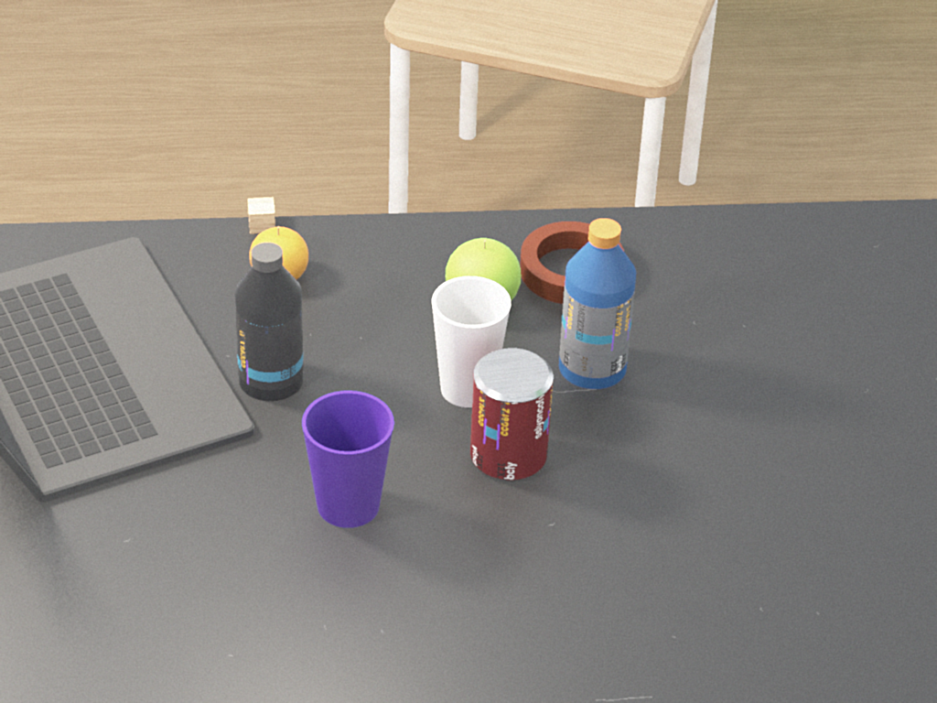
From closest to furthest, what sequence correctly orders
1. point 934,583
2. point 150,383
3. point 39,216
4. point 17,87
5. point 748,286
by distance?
point 934,583 → point 150,383 → point 748,286 → point 39,216 → point 17,87

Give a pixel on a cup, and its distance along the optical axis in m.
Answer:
(348, 455), 2.090 m

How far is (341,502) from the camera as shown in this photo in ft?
7.029

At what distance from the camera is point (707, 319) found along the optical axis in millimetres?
2407

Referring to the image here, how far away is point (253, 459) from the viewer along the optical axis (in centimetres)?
223.3

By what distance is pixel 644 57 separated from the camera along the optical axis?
3319 mm

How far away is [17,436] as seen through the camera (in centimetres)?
223.0

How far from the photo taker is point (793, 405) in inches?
91.11

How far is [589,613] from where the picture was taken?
2.100 m

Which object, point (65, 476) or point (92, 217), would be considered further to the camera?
point (92, 217)

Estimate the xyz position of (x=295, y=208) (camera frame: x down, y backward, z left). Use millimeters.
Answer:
(-231, -3776, 280)

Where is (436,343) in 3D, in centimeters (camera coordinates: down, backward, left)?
(-0.8, -226.8, 3.1)

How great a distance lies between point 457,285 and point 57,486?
42.7cm

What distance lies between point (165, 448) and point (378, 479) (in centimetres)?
22.5

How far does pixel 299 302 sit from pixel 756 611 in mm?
524

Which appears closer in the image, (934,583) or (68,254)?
(934,583)

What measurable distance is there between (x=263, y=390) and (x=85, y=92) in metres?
1.831

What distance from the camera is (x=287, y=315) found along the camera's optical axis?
87.77 inches
